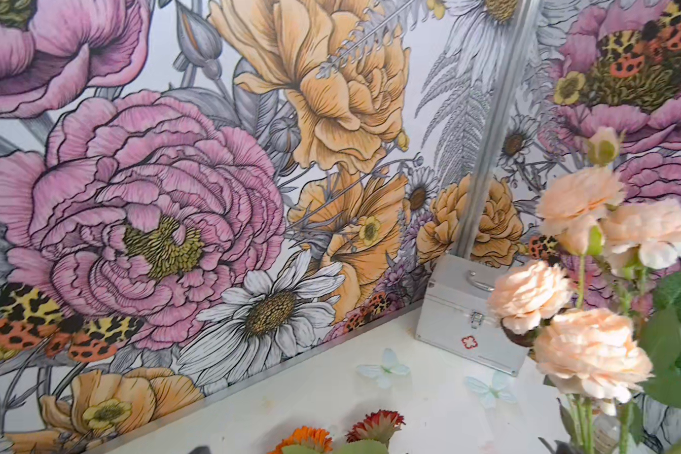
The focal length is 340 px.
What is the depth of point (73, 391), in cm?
49.7
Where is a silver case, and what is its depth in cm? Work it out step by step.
Location: (456, 317)
Opposite edges: (464, 357), (495, 269)
Apparent span = sqrt((495 - 464)^2 + (357 - 269)^2) = 93 px
Physical span: about 21.4 cm
Depth = focal length * physical span / apparent span = 340 * 21.4 / 93 = 78.2 cm
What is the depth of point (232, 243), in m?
0.55
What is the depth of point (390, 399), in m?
0.69
